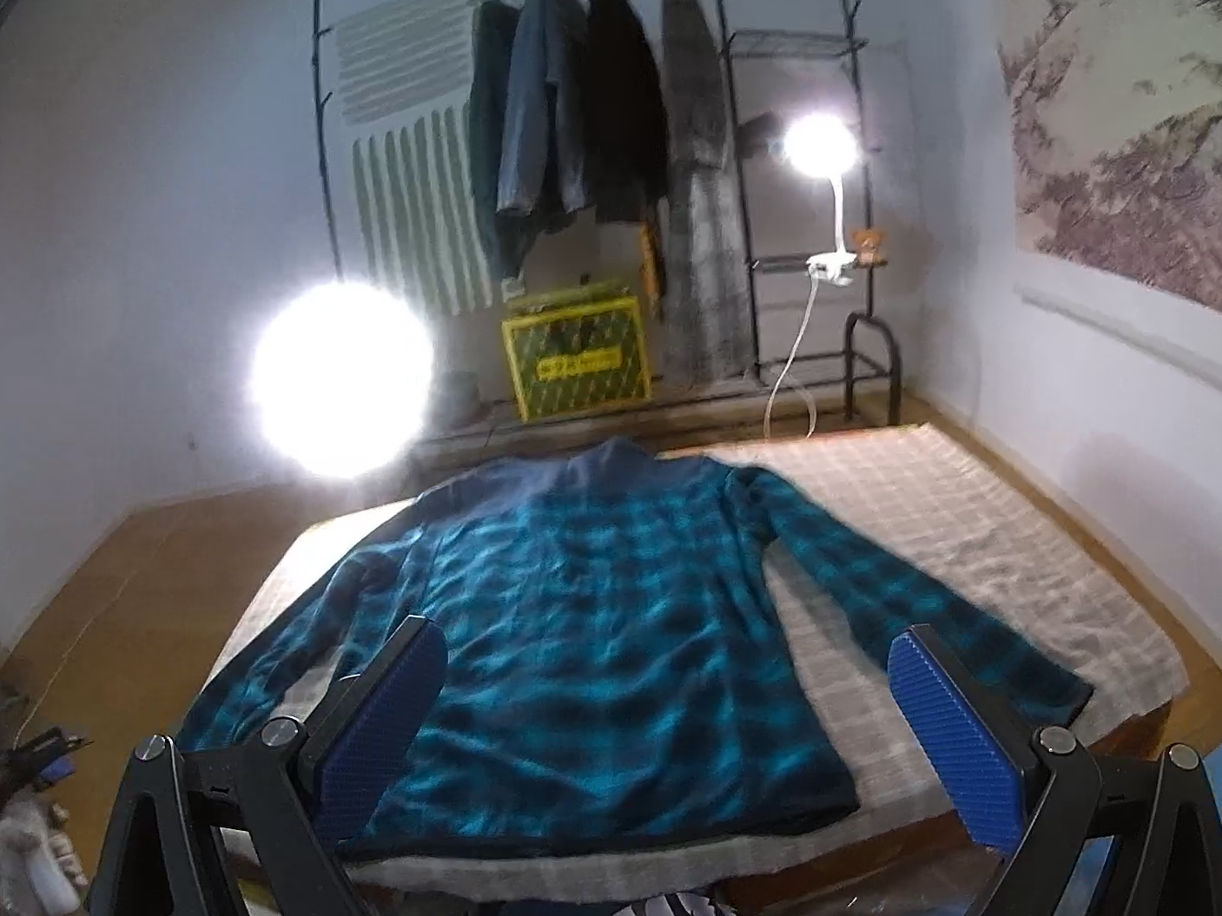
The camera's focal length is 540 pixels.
Distance of the yellow box @ (577, 362) relative to the checked bed cover @ (990, 549)? (in millimetres)
Answer: 1059 mm
What's the yellow box's width? (in millimetres)
Answer: 344 mm
What is the depth value of the checked bed cover? (in millimetres)
Answer: 475 mm
Estimate the distance from the camera to the teal plaid shirt. (in millimetres)
Answer: 516 mm
